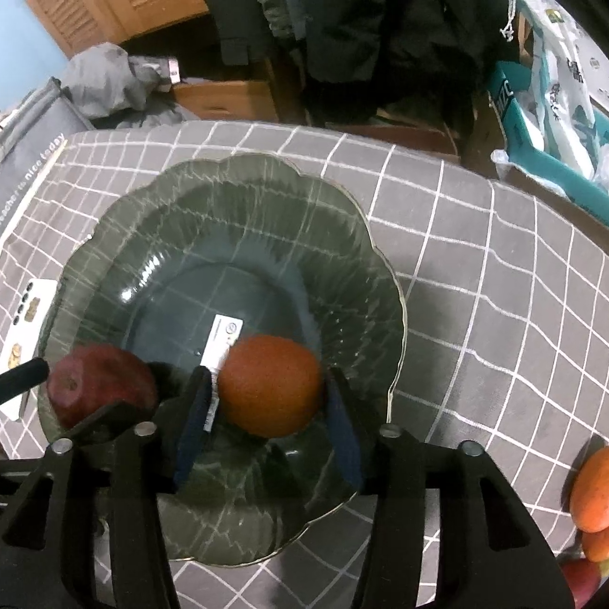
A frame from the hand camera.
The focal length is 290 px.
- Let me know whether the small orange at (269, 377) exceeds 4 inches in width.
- no
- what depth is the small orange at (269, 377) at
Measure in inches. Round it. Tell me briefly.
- 4 inches, roughly.
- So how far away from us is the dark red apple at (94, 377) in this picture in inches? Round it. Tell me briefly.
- It's roughly 5 inches from the lens.
